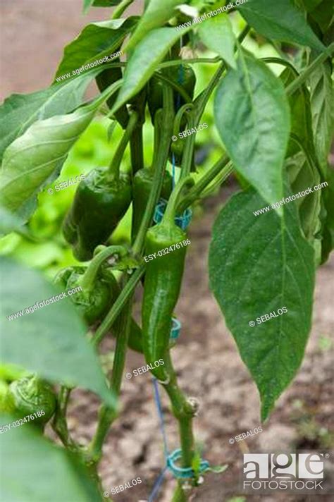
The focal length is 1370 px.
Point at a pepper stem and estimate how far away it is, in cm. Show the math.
Pixel: (122, 145)
Endpoints: (112, 175), (136, 111)
Apparent size = √((136 − 112)² + (175 − 111)²) = 68 px
Physical size ≈ 3.8 cm
Distance from the camera = focal length × physical size / apparent size = 1370 × 3.8 / 68 = 76.6 cm
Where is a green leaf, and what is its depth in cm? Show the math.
Pixel: (263, 288)
Endpoints: (251, 189), (266, 417)
Apparent size = √((266 − 251)² + (417 − 189)²) = 228 px
Physical size ≈ 12.2 cm
Distance from the camera = focal length × physical size / apparent size = 1370 × 12.2 / 228 = 73.3 cm
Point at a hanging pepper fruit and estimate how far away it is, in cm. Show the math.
Pixel: (163, 283)
Endpoints: (154, 376), (182, 180)
Apparent size = √((182 − 154)² + (376 − 180)²) = 198 px
Physical size ≈ 11.2 cm
Distance from the camera = focal length × physical size / apparent size = 1370 × 11.2 / 198 = 77.5 cm
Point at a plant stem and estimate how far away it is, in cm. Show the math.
Pixel: (158, 168)
Endpoints: (139, 253), (169, 87)
Apparent size = √((169 − 139)² + (253 − 87)²) = 169 px
Physical size ≈ 9.4 cm
Distance from the camera = focal length × physical size / apparent size = 1370 × 9.4 / 169 = 76.2 cm
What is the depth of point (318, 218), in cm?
81.9
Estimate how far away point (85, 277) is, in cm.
75.3
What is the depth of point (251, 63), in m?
0.662
